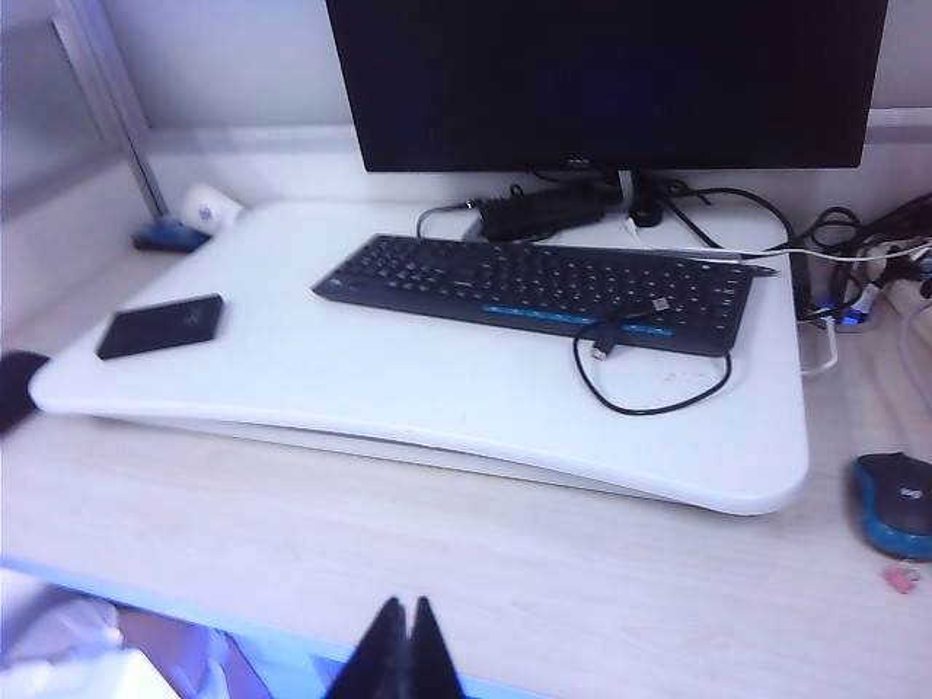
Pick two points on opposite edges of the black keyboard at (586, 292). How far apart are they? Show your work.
True size ≈ 43.2 cm
Endpoints: (343, 262), (742, 312)
Size in the image = √((742 − 343)² + (312 − 262)²) = 402 px
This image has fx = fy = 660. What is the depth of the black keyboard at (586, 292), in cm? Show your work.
Depth = focal length × true size / size in the image = 660 × 43.2 / 402 = 70.9 cm
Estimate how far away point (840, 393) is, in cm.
59.3
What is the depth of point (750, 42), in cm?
59.7
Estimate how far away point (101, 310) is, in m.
0.91
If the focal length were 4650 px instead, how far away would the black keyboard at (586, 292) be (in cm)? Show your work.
Depth = focal length × true size / size in the image = 4650 × 43.2 / 402 = 499.7 cm
